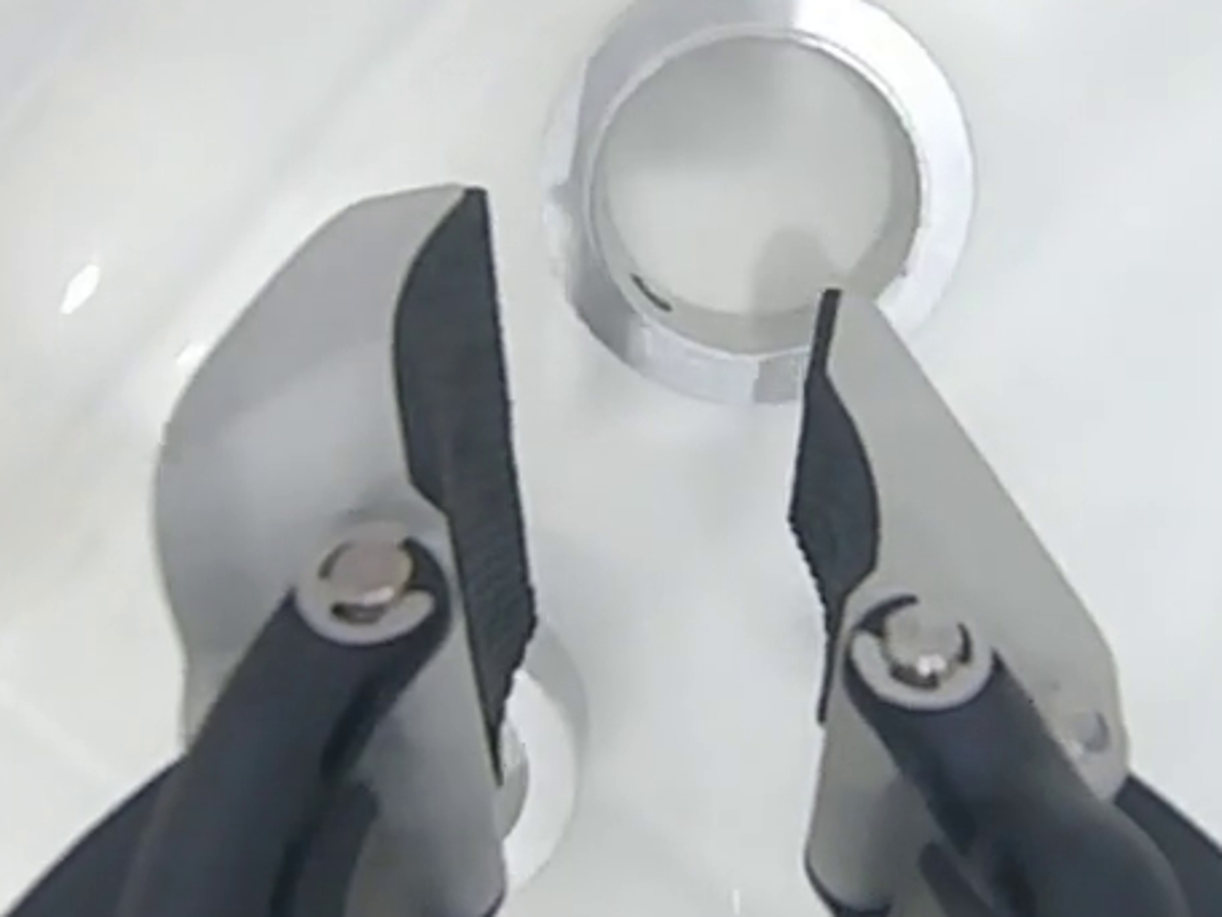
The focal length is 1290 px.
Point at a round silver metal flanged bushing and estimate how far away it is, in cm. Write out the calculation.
Position in the image: (690, 347)
Edge pixels: (565, 287), (936, 66)
Size in pixels = sqrt((936 - 565)^2 + (287 - 66)^2) = 432 px
Real size: about 5.3 cm
Distance from the camera = focal length * real size / size in pixels = 1290 * 5.3 / 432 = 15.8 cm
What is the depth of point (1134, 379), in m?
0.167
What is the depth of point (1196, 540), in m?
0.174
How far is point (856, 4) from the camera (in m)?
0.153
